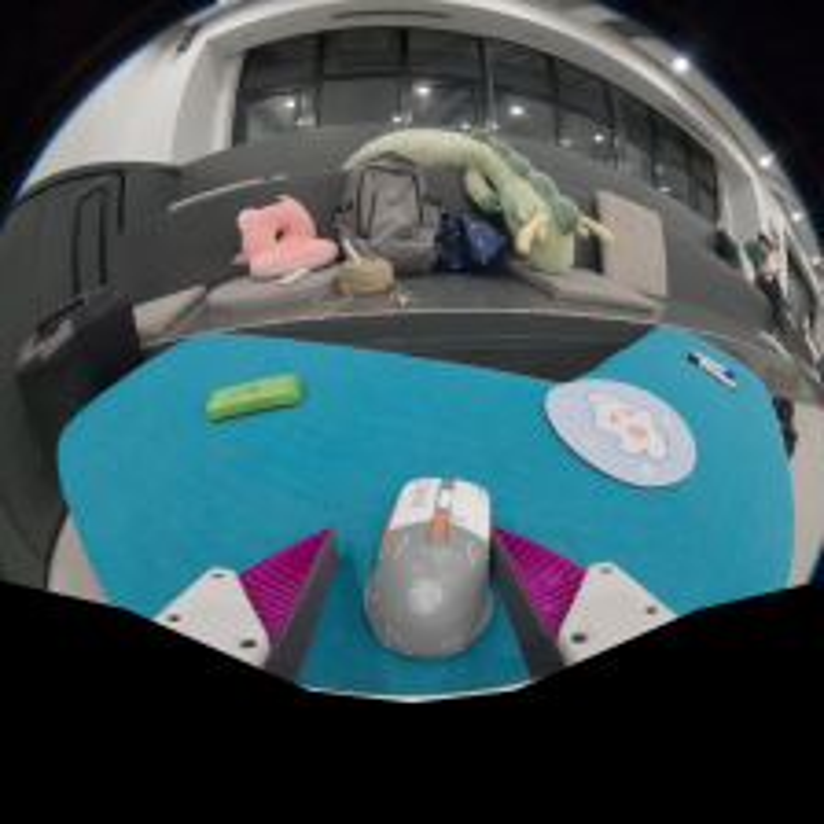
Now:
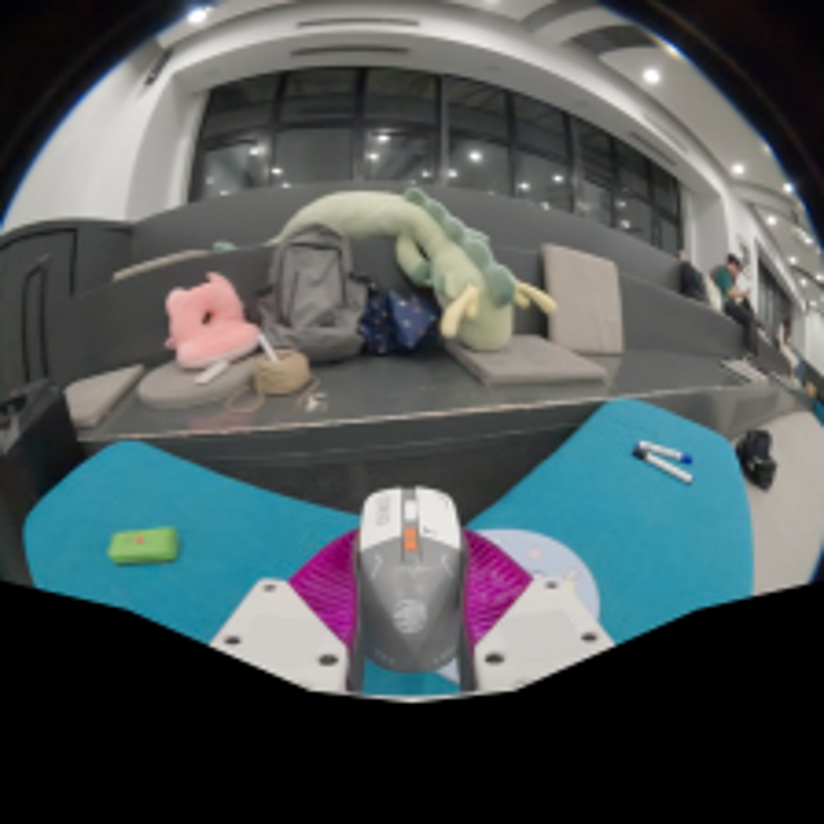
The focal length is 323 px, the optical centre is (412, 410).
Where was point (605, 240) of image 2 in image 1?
[648, 198]
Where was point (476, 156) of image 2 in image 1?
[518, 111]
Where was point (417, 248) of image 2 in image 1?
[484, 180]
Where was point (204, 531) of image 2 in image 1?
[326, 379]
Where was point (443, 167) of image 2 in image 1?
[489, 116]
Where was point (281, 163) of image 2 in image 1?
[327, 110]
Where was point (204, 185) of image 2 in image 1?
[247, 132]
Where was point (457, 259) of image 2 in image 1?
[525, 190]
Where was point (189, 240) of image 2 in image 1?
[244, 176]
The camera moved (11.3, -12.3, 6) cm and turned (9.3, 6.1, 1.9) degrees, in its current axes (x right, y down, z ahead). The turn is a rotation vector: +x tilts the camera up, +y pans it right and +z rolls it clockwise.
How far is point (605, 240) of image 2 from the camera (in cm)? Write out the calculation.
Match in image 1: (648, 198)
Lens distortion: too large to triangulate
Depth ≈ 177.0 cm
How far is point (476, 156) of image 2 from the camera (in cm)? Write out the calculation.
Match in image 1: (518, 111)
Lens distortion: too large to triangulate
Depth ≈ 212.4 cm
